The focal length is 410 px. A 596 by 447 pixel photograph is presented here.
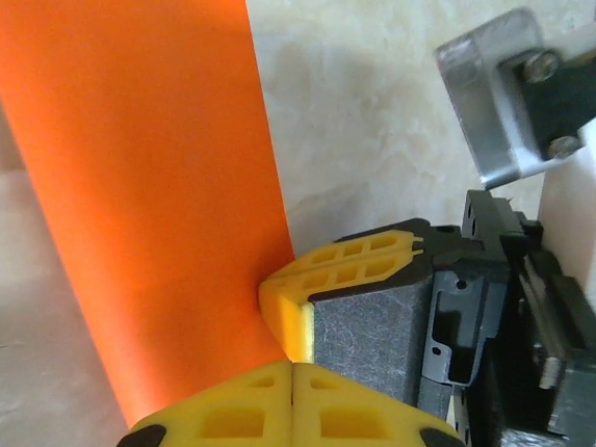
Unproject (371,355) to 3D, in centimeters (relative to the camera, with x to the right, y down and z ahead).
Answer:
(2.3, 4.2, 12.8)

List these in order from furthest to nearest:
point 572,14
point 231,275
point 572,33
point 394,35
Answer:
point 572,14 > point 394,35 > point 231,275 > point 572,33

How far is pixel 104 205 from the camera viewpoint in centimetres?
11.1

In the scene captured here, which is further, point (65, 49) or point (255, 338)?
point (255, 338)

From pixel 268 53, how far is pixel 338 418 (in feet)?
0.420

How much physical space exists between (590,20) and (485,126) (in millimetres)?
498

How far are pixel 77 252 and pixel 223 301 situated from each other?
54 millimetres

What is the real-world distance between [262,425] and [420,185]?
0.200 meters

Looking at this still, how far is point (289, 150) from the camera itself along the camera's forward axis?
16.6 centimetres

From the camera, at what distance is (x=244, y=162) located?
148 mm

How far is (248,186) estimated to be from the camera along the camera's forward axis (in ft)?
0.495

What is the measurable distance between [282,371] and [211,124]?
0.085 metres

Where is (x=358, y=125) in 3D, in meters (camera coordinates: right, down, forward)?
(0.028, -0.046, 0.195)

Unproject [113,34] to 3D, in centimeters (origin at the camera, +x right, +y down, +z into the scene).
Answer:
(-4.9, -5.1, 10.9)

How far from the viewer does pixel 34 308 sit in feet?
0.353

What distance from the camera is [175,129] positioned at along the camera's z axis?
12.5 cm

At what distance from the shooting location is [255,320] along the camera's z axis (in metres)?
0.162

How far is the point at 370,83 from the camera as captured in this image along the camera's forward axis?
19.9cm

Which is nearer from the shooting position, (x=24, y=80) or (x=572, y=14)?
(x=24, y=80)

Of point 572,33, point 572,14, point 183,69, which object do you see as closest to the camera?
point 572,33

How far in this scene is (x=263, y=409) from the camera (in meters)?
0.070

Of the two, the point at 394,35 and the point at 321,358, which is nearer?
the point at 321,358

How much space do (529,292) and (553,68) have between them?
58 mm
